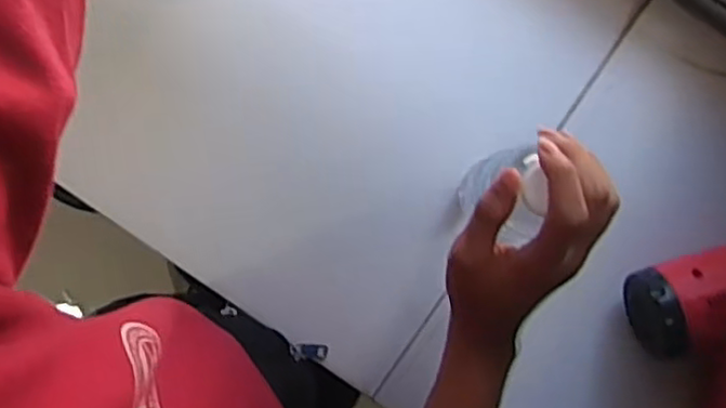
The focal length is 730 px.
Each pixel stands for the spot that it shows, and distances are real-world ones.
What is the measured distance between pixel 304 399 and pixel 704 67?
42.8 centimetres

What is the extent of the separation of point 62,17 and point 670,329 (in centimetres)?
45.7

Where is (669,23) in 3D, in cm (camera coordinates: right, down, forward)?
(25.1, -14.8, 58.8)

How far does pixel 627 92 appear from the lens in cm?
59.1

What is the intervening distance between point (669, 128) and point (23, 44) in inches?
20.27

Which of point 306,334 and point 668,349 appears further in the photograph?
point 306,334

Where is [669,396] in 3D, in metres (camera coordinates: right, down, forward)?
(0.242, 0.152, 0.563)

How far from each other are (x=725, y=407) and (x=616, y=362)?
0.282 feet

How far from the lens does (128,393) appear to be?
0.803 feet

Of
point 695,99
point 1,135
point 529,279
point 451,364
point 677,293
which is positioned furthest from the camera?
point 695,99

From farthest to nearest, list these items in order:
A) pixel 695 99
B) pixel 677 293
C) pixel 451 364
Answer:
pixel 695 99, pixel 677 293, pixel 451 364

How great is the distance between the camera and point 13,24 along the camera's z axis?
207 millimetres

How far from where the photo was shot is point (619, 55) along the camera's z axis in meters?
0.596

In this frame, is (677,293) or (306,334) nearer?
(677,293)

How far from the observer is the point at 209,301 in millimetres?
584

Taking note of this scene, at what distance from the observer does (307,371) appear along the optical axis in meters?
0.588

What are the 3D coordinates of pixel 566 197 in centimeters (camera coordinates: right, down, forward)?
(10.7, -0.3, 37.7)

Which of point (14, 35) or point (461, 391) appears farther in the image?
point (461, 391)

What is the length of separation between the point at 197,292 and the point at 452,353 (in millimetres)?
230

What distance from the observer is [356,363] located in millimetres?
597

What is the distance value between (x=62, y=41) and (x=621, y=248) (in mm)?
472

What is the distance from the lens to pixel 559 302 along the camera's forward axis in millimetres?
617

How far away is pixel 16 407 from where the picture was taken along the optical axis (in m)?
0.185
